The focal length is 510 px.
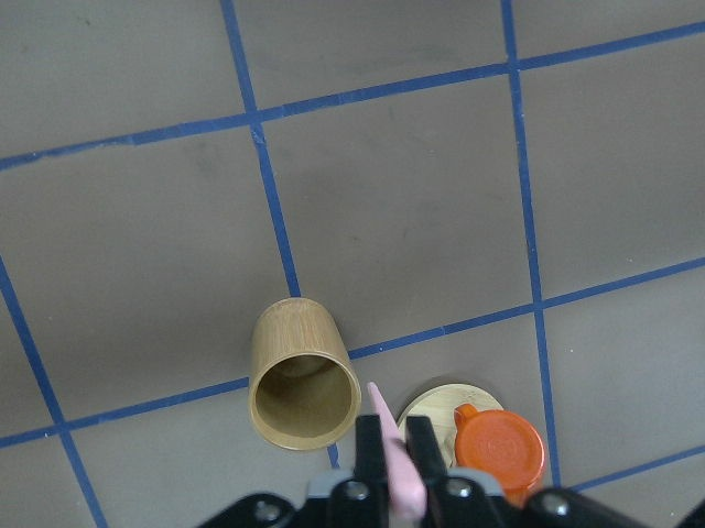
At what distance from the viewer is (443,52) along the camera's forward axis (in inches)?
17.66

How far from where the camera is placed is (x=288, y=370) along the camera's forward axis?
0.482 meters

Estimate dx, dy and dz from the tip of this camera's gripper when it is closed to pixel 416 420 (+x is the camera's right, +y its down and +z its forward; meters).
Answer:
(0.007, -0.012, -0.006)

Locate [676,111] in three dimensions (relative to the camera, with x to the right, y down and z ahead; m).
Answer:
(0.311, -0.146, 0.496)

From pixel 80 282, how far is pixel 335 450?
29.1 cm

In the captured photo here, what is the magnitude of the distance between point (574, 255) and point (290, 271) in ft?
0.936

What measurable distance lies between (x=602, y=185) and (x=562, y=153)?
0.055 metres

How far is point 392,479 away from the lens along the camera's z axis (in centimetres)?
12.9

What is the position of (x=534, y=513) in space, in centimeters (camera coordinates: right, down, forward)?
(3.6, 5.2, 10.4)

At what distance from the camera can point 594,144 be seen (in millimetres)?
490

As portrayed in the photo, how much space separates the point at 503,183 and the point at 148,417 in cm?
40.5

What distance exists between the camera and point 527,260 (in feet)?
1.665

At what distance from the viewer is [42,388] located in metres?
0.460

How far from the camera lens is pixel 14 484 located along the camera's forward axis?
476 mm

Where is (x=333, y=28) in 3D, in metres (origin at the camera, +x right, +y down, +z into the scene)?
(-0.022, -0.197, 0.430)

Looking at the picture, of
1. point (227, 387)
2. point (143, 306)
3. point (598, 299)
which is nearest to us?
point (143, 306)

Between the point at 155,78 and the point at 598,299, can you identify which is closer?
the point at 155,78

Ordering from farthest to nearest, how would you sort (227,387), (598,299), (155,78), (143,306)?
(598,299) → (227,387) → (143,306) → (155,78)

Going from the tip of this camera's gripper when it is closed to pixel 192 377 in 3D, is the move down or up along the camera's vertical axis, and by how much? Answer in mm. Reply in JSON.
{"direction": "down", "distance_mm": 50}

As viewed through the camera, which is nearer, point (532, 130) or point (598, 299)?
point (532, 130)

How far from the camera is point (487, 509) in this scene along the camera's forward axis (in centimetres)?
10.6

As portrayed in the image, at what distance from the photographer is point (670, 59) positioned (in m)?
0.483

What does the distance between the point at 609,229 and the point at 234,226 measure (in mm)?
369

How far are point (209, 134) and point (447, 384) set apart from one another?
1.089ft

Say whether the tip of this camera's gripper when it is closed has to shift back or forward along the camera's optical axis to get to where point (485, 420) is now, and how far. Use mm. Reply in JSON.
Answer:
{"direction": "forward", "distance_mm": 235}

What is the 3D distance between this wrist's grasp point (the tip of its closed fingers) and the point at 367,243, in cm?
32.7

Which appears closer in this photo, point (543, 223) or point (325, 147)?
point (325, 147)
